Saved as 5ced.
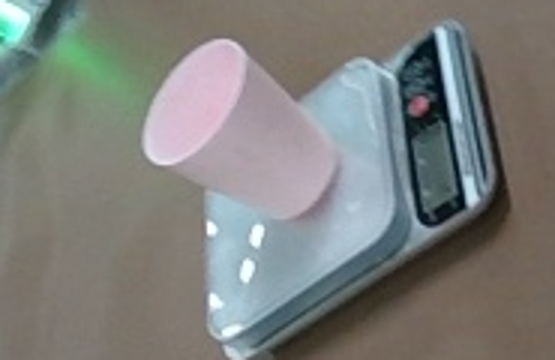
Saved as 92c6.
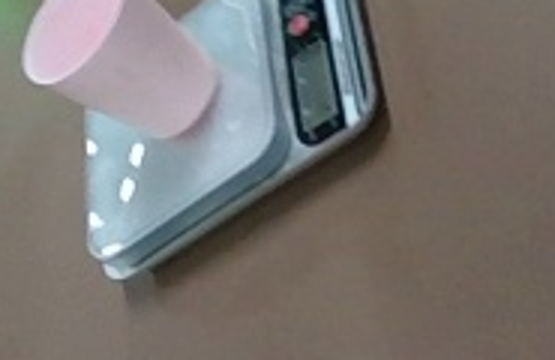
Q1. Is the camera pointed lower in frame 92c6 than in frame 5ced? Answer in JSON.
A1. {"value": "yes"}

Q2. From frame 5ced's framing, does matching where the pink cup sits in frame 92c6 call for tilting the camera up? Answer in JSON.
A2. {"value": "no"}

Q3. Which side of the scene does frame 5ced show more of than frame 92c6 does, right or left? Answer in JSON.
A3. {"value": "left"}

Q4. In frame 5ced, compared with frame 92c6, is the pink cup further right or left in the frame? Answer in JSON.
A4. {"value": "right"}

